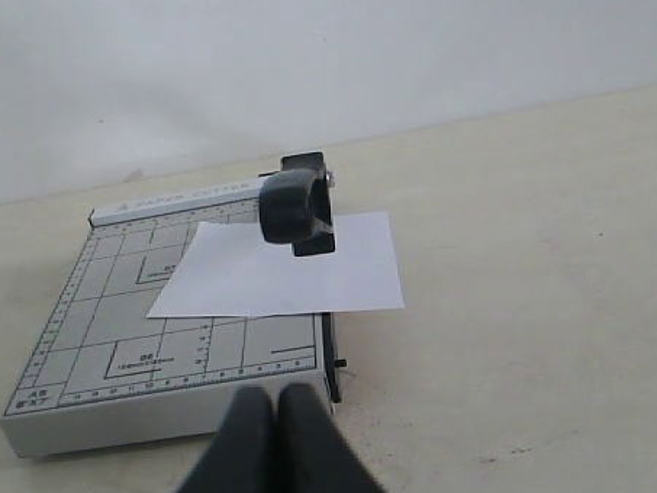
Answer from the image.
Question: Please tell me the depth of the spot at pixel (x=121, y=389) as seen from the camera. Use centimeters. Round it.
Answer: 38 centimeters

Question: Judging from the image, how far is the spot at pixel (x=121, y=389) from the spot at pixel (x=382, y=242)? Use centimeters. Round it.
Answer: 18 centimeters

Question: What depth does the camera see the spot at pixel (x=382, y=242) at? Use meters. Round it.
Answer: 0.45 meters

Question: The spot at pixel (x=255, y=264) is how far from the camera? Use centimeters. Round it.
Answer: 46 centimeters

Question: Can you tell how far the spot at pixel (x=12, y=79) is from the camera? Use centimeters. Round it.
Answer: 64 centimeters

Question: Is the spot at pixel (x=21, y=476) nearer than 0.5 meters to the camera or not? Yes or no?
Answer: yes

